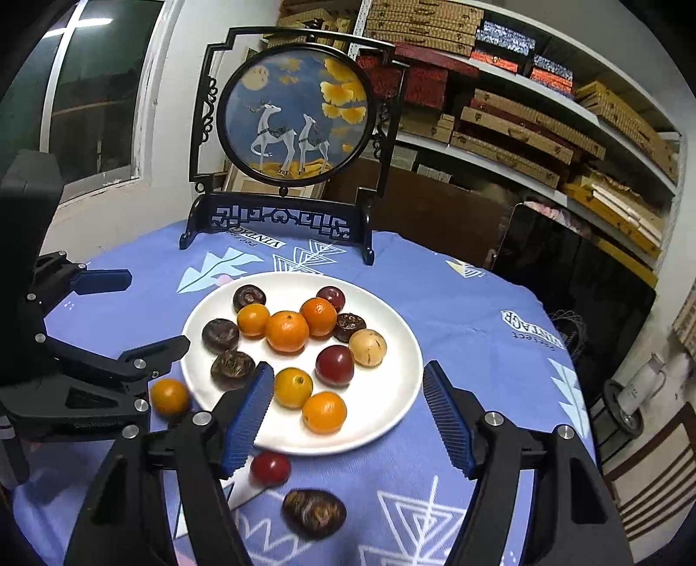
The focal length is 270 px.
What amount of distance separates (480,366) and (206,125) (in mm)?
627

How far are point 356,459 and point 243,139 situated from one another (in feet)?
1.761

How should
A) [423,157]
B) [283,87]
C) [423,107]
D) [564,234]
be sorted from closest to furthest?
[283,87], [564,234], [423,107], [423,157]

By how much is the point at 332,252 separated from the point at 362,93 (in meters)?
0.330

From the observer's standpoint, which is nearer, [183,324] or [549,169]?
[183,324]

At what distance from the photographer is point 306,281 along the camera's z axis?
371 millimetres

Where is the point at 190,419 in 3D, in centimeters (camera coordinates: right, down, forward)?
(-5.2, 4.0, 6.9)

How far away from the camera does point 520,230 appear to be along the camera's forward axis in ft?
3.002

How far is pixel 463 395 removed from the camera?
0.088 metres

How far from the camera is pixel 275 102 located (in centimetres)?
39.1

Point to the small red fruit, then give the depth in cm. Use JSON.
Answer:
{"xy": [270, 467], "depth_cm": 16.1}

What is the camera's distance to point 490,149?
0.910 m

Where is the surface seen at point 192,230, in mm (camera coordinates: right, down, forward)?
(-314, -132, 456)

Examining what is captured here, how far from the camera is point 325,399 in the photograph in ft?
0.680

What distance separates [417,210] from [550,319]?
2.615 feet

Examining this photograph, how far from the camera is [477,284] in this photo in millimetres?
547

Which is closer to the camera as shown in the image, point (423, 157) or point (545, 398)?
point (545, 398)

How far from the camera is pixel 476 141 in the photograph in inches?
36.25
